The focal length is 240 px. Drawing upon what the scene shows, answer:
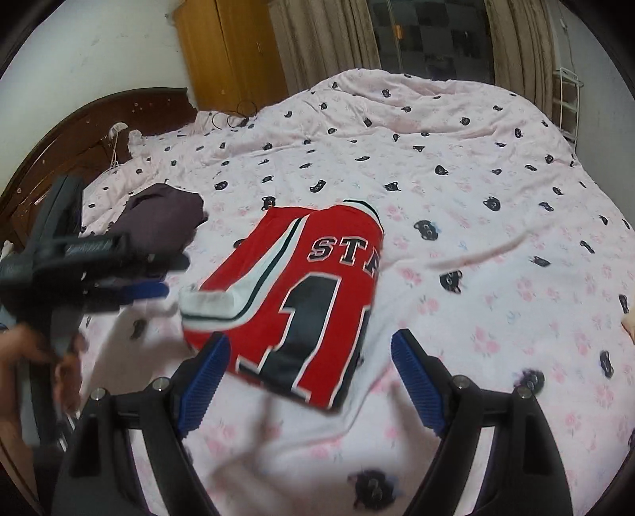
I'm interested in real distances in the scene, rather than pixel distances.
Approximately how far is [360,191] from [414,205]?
94 mm

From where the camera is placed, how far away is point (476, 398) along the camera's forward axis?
0.191 feet

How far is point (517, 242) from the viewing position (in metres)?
0.224

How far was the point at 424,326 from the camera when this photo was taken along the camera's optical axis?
0.593ft

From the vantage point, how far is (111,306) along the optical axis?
0.188 metres

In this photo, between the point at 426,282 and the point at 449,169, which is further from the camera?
the point at 449,169

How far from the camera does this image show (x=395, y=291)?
213mm

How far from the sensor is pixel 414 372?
0.274 ft

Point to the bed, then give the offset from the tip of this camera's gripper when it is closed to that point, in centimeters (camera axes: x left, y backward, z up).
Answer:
(476, 222), offset (-21.7, -13.8, 9.7)

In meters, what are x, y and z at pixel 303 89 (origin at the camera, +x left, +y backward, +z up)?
(0.064, -1.655, 1.486)

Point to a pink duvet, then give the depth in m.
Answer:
(456, 167), 0.376 m

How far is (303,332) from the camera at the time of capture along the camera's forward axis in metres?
0.170

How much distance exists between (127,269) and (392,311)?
0.211 meters

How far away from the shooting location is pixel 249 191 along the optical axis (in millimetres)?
466

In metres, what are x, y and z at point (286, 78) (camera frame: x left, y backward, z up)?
(0.212, -1.639, 1.630)

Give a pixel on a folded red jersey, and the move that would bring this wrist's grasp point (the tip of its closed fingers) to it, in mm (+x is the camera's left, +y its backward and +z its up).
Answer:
(310,301), offset (2, -57, 11)

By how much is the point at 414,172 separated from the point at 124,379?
1.669 ft

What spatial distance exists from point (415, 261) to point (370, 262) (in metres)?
0.058

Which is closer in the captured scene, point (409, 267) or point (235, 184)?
point (409, 267)
